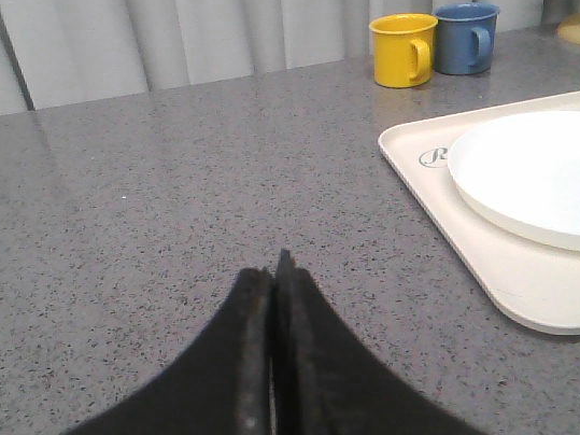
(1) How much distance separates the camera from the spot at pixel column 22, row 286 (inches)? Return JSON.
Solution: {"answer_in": 15}
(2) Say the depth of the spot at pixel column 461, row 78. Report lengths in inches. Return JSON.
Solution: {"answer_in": 25}
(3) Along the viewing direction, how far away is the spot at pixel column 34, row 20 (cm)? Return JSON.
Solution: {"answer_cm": 63}
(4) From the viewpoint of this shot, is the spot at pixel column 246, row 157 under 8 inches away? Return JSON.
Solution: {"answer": false}
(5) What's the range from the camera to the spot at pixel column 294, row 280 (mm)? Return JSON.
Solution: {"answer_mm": 112}
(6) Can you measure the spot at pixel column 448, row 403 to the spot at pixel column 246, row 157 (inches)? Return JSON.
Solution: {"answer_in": 12}
